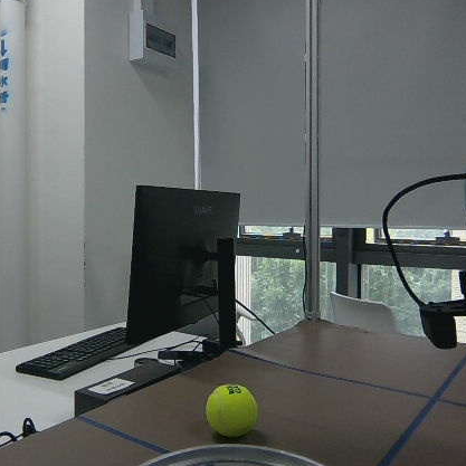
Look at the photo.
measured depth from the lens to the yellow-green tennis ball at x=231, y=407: 670 mm
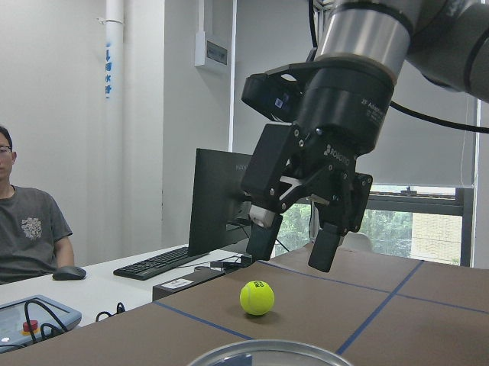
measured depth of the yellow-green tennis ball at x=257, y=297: 686 mm
